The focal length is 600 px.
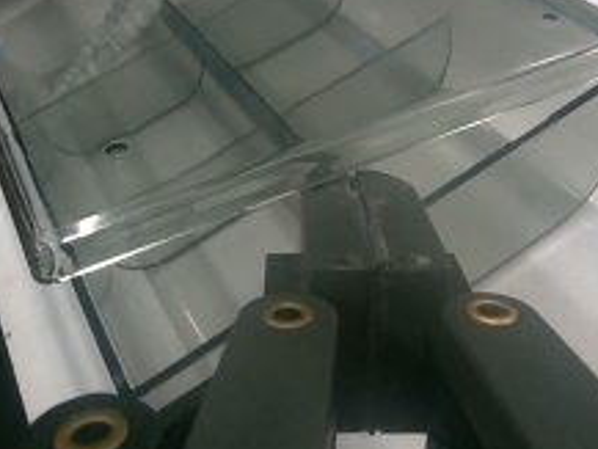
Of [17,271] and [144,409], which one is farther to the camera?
[17,271]

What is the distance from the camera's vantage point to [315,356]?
65mm

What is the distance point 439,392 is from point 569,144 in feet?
0.247

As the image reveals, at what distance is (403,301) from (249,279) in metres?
0.088

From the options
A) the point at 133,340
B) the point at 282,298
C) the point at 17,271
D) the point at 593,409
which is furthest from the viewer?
the point at 17,271

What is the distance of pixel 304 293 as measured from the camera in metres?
0.080

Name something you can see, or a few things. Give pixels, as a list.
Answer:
- box (252,72)

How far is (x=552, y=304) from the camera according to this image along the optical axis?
141 millimetres

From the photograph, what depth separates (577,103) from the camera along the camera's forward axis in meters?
0.118

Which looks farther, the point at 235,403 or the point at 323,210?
the point at 323,210

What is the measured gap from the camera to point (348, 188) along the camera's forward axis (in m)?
0.103

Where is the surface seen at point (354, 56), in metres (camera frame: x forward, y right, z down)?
(0.204, 0.019, -0.057)

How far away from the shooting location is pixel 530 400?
0.057 meters

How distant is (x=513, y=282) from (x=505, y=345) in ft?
0.280

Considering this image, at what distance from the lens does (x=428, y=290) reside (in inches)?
3.05

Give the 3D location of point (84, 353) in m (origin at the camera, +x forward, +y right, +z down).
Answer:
(0.160, -0.057, 0.034)

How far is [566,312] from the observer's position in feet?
0.456

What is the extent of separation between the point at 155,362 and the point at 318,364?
95 mm
